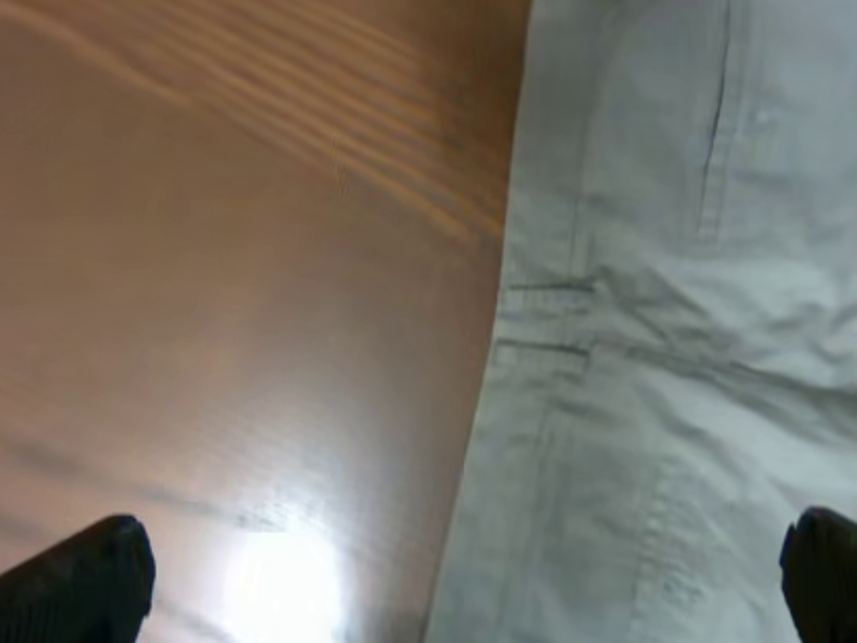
fingertips → the cloth @ [812, 311]	35.1 cm
